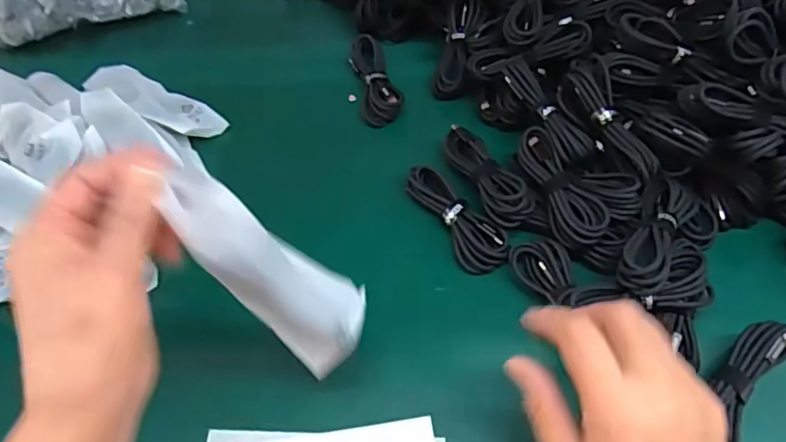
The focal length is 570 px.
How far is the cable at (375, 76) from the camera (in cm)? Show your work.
Endpoints: (354, 39), (391, 122)
Actual span ~ 9.0 cm
Apparent span = sqrt((391 - 354)**2 + (122 - 39)**2) = 91 px
Depth = focal length * actual span / apparent span = 570 * 9.0 / 91 = 56.4 cm
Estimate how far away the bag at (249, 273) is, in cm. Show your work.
Endpoints: (166, 170), (353, 351)
Actual span ~ 13.9 cm
Apparent span = sqrt((353 - 166)**2 + (351 - 170)**2) = 260 px
Depth = focal length * actual span / apparent span = 570 * 13.9 / 260 = 30.5 cm
